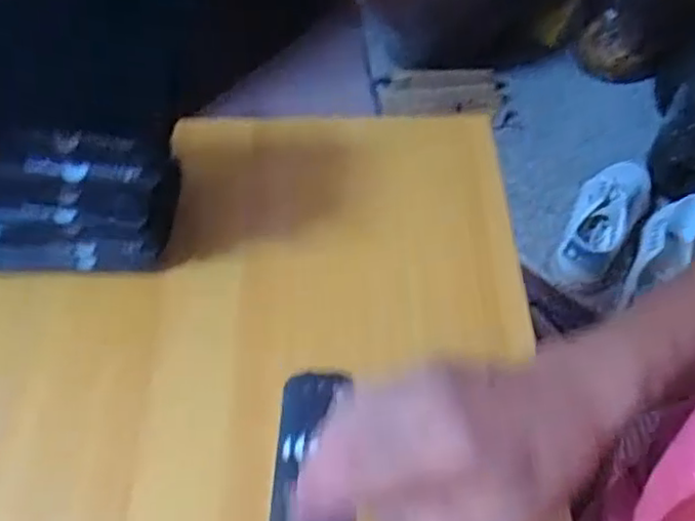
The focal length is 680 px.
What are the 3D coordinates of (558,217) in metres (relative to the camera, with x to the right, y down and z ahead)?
(0.302, -0.061, 0.976)

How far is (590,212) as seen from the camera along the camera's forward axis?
919 mm

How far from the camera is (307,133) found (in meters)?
0.48

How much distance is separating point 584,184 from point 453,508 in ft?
2.59

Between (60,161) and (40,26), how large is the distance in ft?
3.41

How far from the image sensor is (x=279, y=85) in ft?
3.67

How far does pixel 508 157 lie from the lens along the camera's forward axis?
1076mm

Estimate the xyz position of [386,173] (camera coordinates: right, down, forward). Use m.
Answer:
(0.027, -0.060, 0.468)

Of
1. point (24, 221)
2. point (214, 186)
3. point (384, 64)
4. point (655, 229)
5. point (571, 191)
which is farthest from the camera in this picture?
point (384, 64)

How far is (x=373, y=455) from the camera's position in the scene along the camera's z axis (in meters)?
0.28

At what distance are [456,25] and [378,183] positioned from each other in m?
0.74

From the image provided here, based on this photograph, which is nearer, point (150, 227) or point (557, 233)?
point (150, 227)

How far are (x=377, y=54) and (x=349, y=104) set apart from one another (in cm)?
11.4

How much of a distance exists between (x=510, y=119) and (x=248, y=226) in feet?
2.43

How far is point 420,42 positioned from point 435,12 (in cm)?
5.9

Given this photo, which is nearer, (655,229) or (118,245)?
(118,245)

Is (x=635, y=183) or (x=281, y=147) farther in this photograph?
(x=635, y=183)

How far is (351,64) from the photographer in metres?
1.13

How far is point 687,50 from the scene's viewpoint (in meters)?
0.96

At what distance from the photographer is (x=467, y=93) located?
109.0 cm

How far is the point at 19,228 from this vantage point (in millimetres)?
387

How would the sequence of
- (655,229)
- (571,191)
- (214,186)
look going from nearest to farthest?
(214,186)
(655,229)
(571,191)

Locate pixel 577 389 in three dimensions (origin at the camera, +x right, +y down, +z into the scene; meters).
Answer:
(0.093, 0.052, 0.276)
